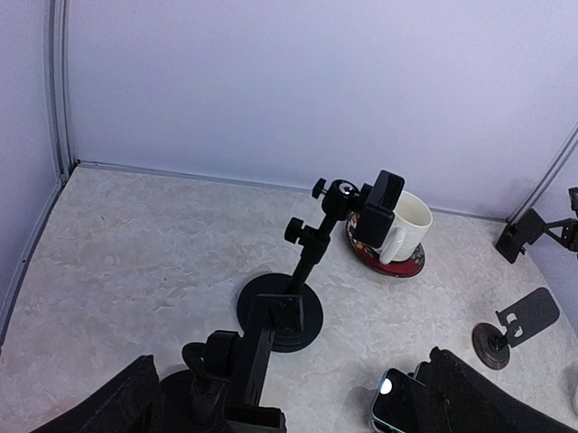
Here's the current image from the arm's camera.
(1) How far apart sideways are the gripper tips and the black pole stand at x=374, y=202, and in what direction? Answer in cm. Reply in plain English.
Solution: It comes to 6.3 centimeters to the right.
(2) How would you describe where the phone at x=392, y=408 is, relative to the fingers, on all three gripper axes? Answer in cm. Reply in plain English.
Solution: Looks like 11.2 centimeters to the right, 23.2 centimeters down and 10.9 centimeters forward.
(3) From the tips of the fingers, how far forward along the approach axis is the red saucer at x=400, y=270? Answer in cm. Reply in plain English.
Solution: Estimated 34.8 centimeters.
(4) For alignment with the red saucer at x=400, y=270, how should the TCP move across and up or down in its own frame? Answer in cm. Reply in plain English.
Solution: To center the red saucer at x=400, y=270 on the tool axis, the gripper moves 18.3 centimeters to the right and 21.2 centimeters down.
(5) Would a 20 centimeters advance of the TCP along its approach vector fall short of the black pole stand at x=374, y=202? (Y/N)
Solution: N
